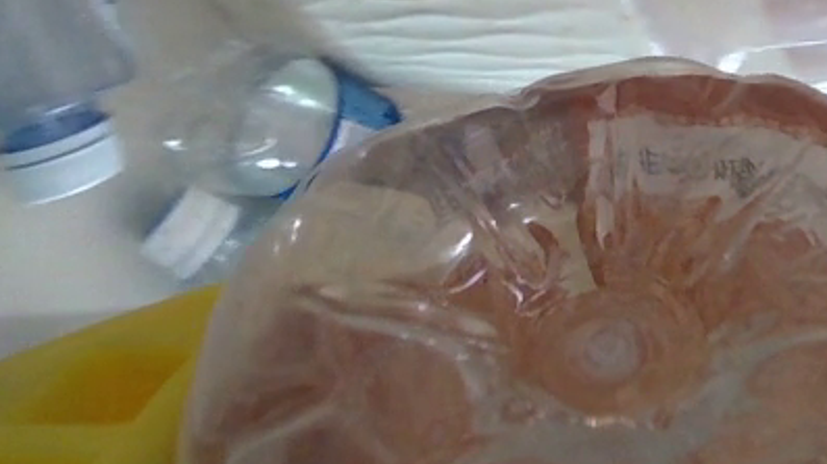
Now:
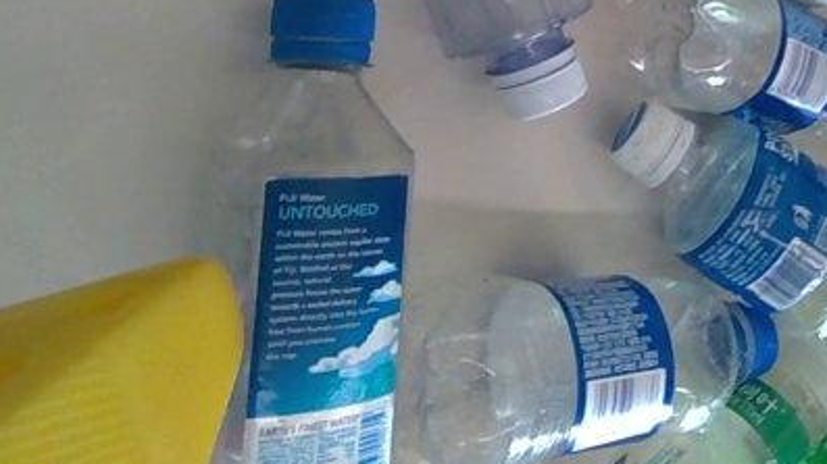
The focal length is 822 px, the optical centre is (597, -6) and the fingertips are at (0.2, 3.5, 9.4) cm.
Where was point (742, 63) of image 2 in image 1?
[291, 146]
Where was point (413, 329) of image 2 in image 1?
out of view
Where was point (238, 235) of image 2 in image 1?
out of view
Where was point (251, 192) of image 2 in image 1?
out of view
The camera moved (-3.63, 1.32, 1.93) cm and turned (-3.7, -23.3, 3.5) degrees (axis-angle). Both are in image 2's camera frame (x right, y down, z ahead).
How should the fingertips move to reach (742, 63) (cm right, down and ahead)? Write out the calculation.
Same point in image 1: (291, 146)
Lens distortion: small
With the camera's turn undone = (291, 146) rotated by (3.7, 23.3, -3.5) degrees = (647, 91)
Shift in x = 647 - 742 = -95 px
Pixels from centre = 647 - 597 = 50 px
Depth = (focal length * move right - pixels from centre * move ahead) / shift = (822 * (-3.63) - 50 * 1.93) / (-95) = (-2983.86 - 96.5) / (-95) = -3080.36 / (-95) = 32.4 cm
Right of the camera = (x - centre x) * depth / focal length = (742 - 597) * 32.4 / 822 = 5.7 cm
Down from the camera = (y - centre y) * depth / focal length = (63 - (-6)) * 32.4 / 822 = 2.7 cm
Offset = (right, down, depth) - fingertips = (5.7, 2.7, 32.4) - (0.2, 3.5, 9.4) = (5.5, -0.8, 23.0) cm
Between the fingers? no
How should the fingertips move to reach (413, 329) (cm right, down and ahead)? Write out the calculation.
Same point in image 1: out of view, so can't triangulate
Estimated depth: about 25.9 cm
Right of the camera = (x - centre x) * depth / focal length = (413 - 597) * 25.9 / 822 = -5.8 cm
Down from the camera = (y - centre y) * depth / focal length = (329 - (-6)) * 25.9 / 822 = 10.6 cm
Offset = (right, down, depth) - fingertips = (-5.8, 10.6, 25.9) - (0.2, 3.5, 9.4) = (-6.0, 7.1, 16.5) cm
Between the fingers? no
